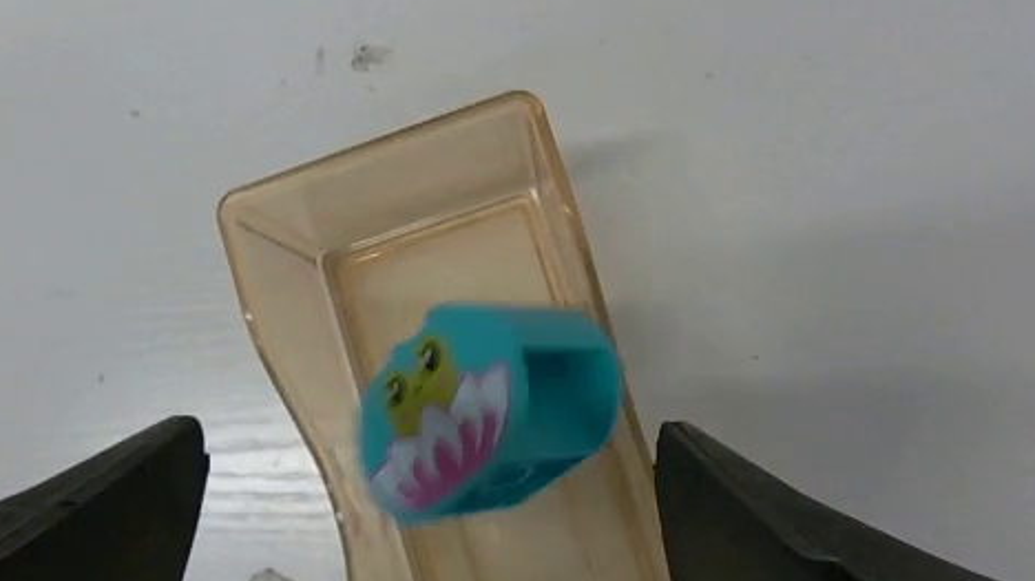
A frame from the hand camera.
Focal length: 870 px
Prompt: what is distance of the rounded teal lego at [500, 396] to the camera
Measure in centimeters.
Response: 18.1

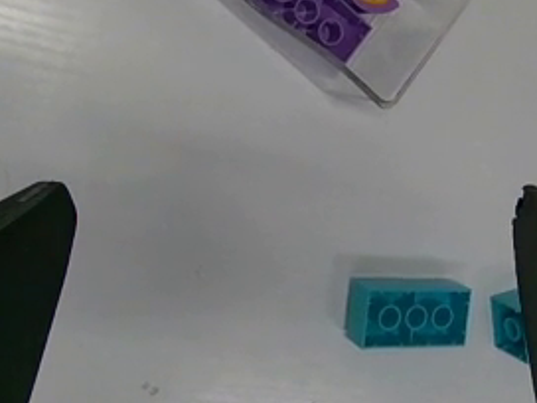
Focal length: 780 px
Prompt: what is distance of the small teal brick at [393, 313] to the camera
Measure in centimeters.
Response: 40.4

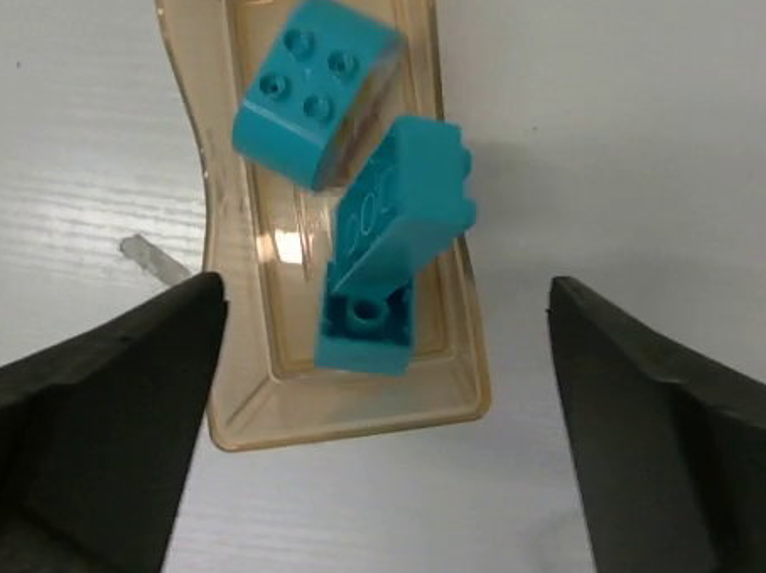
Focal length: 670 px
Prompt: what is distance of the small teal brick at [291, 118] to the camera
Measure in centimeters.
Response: 19.6

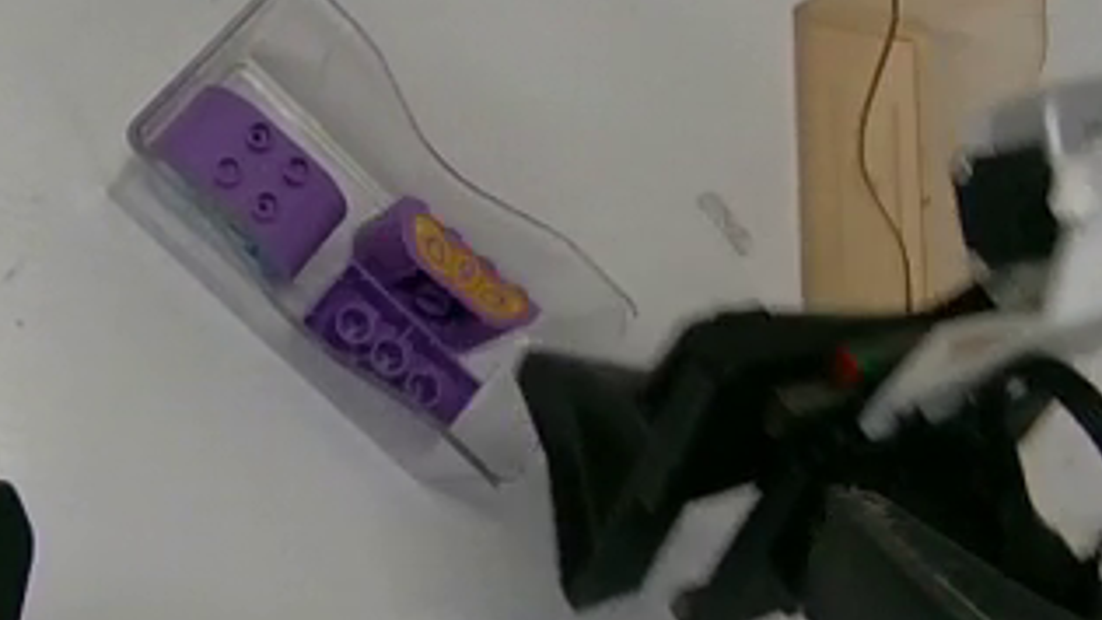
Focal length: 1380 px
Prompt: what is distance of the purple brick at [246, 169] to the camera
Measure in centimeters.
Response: 43.3

